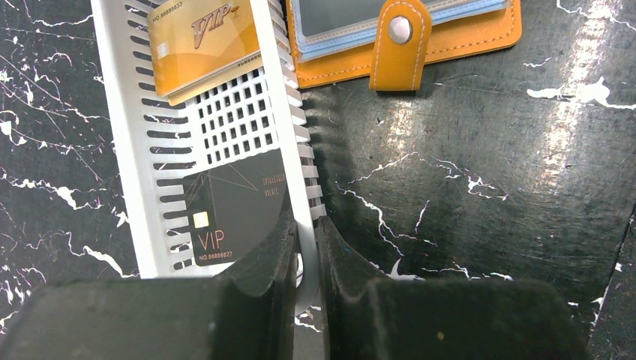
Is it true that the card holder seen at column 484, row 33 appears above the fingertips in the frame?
Yes
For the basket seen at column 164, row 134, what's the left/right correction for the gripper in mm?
91 mm to the left
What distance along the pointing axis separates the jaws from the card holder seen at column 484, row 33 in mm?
~49 mm
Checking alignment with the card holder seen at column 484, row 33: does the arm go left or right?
Right
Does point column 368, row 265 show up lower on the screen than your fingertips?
Yes
